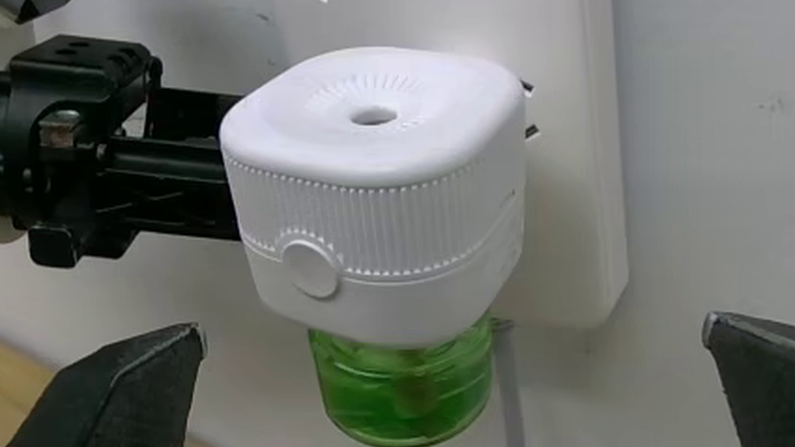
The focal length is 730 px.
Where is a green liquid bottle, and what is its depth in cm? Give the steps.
Pixel: (391, 397)
Edges: (322, 393), (490, 380)
Span in the image = sqrt((490 - 322)**2 + (393 - 380)**2) = 169 px
Actual span ~ 4.3 cm
Distance = focal length * actual span / span in the image = 730 * 4.3 / 169 = 18.6 cm
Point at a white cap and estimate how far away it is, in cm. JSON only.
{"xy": [376, 163], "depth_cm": 12.6}
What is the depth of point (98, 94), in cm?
19.2
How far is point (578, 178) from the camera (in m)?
0.19
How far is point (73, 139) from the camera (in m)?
0.19
